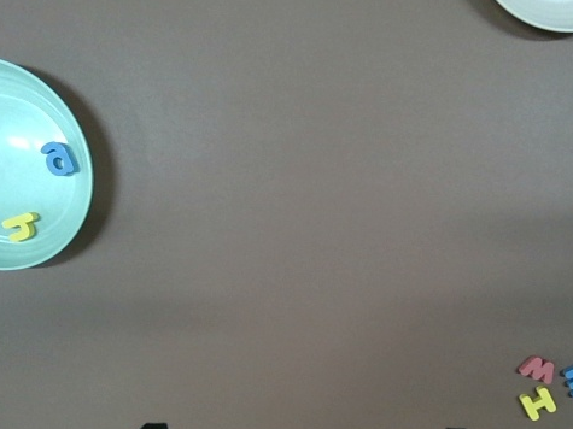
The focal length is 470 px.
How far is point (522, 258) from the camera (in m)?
0.479
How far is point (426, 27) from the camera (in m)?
0.432
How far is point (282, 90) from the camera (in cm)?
44.6
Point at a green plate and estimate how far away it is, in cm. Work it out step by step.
Pixel: (4, 115)
Edge pixels: (19, 68), (19, 268)
Span in pixels = 268 − 68 = 200 px
Physical span ≈ 19.0 cm
Distance from the camera = focal length × physical span ÷ span in pixels = 470 × 19.0 ÷ 200 = 44.6 cm
